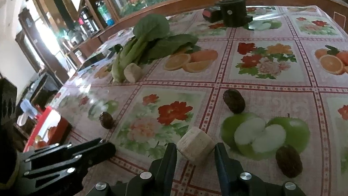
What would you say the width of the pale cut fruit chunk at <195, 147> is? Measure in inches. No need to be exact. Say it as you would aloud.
One inch.

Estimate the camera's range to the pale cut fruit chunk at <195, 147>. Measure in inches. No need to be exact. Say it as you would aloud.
Four inches.

